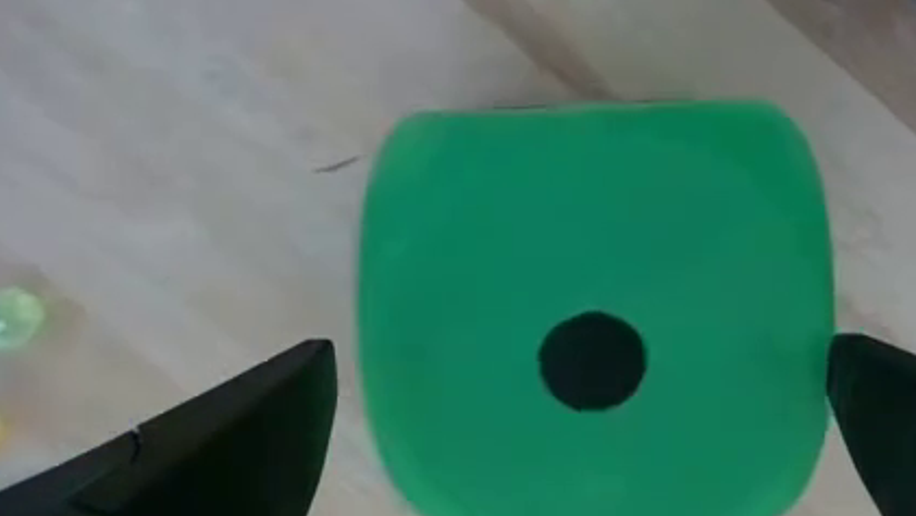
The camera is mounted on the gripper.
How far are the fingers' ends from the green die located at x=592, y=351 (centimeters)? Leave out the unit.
0.4

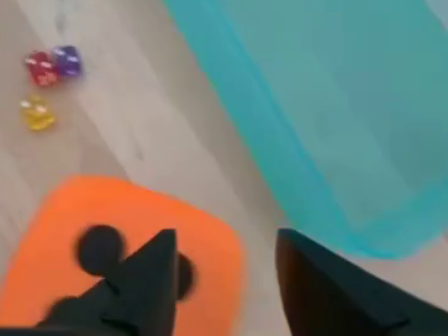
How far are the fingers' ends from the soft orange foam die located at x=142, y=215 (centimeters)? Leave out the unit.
4.4

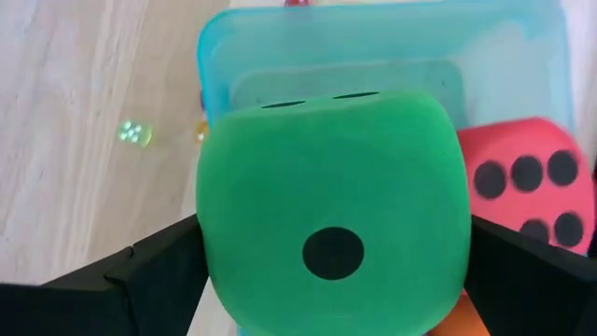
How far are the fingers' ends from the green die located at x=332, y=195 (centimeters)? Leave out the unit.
3.5

